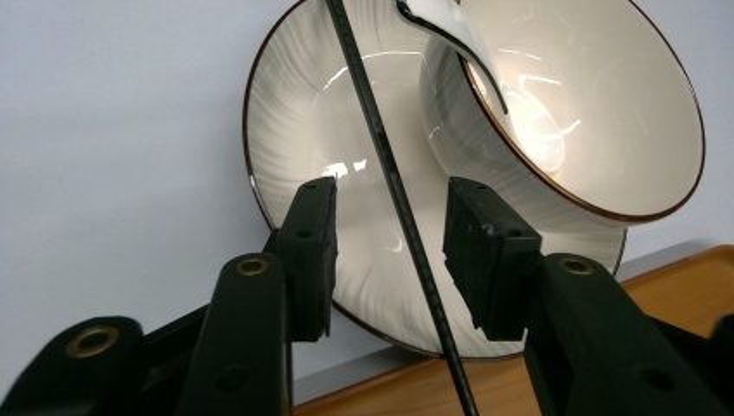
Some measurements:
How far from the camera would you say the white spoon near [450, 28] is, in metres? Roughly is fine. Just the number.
0.10
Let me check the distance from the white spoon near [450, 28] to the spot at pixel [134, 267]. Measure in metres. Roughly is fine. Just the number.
0.14
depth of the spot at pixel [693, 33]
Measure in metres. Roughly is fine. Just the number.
0.30
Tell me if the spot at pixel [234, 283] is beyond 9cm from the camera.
No
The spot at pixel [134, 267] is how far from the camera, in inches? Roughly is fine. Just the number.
5
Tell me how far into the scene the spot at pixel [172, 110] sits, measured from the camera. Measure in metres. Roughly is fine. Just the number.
0.16
